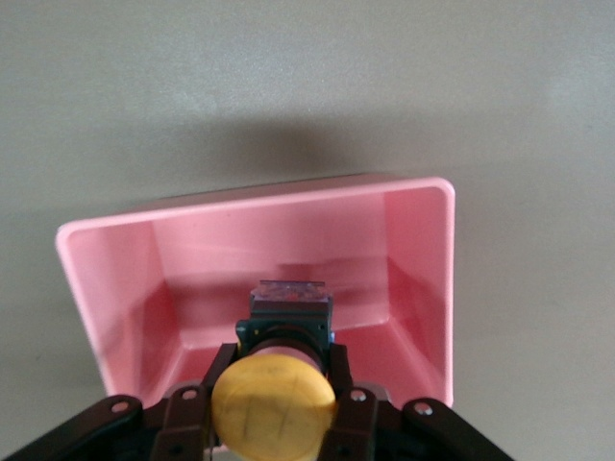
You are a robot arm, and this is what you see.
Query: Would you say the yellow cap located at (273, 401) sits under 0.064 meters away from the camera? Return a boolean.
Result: False
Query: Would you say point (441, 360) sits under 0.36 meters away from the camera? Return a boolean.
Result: True
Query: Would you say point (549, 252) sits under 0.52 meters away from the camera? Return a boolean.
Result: True
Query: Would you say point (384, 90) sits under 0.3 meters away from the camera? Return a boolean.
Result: True
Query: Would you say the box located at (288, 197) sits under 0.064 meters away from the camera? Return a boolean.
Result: False
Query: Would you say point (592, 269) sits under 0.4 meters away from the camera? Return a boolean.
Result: True
